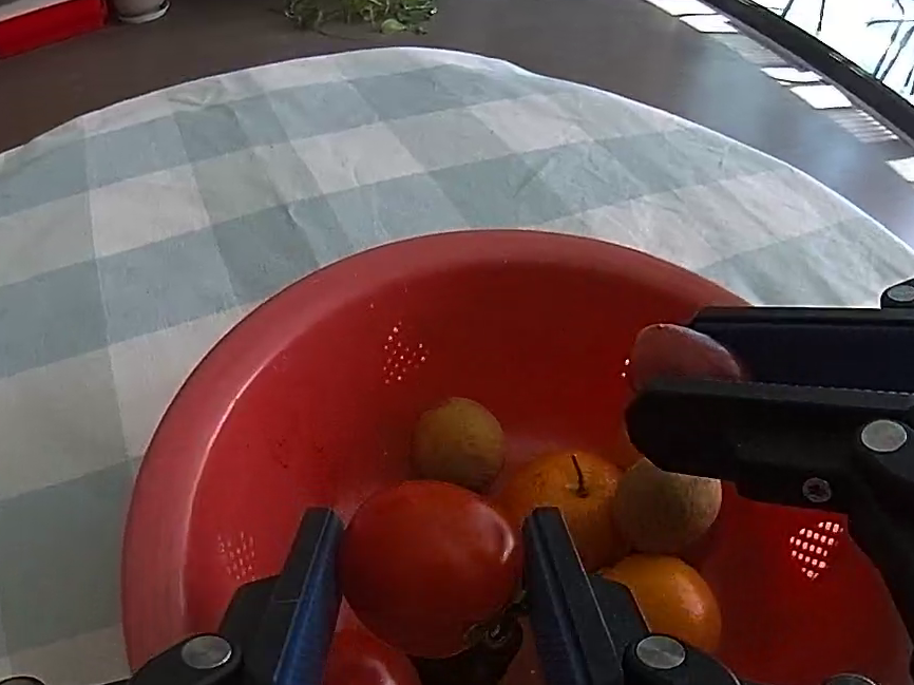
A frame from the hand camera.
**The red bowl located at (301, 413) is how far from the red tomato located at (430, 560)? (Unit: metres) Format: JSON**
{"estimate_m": 0.080}

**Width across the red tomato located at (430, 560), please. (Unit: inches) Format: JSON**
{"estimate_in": 1.1}

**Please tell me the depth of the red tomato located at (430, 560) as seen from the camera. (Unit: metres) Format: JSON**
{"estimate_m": 0.102}

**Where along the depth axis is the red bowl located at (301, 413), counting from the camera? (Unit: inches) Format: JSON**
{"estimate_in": 6.8}

